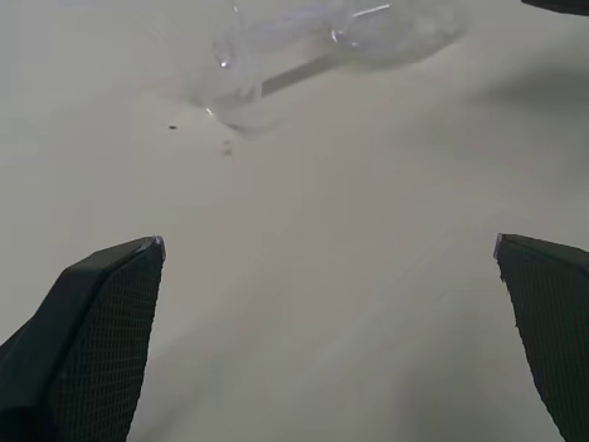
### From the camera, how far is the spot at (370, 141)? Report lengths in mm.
It's roughly 225 mm from the lens.

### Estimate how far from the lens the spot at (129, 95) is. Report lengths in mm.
Approximately 257 mm.

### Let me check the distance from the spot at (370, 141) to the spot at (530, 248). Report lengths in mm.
Roughly 141 mm in a straight line.

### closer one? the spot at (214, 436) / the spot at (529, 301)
It's the spot at (529, 301).

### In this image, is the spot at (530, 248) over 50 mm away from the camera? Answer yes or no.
yes

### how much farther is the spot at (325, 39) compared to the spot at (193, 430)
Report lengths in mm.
Just about 188 mm.

